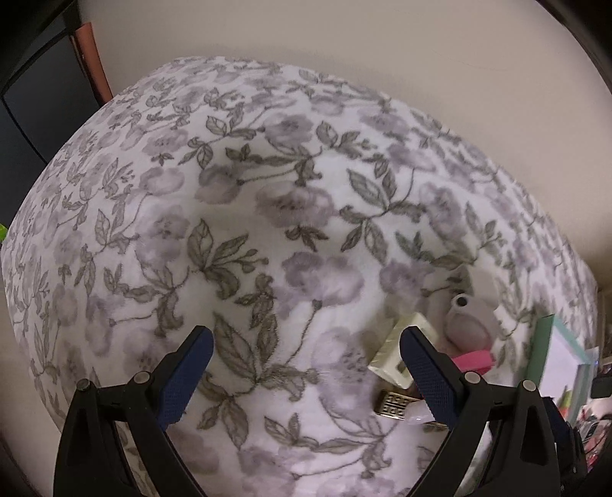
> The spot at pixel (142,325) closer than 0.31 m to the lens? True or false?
true
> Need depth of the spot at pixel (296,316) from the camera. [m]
roughly 0.179 m
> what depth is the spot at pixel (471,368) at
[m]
roughly 0.128 m
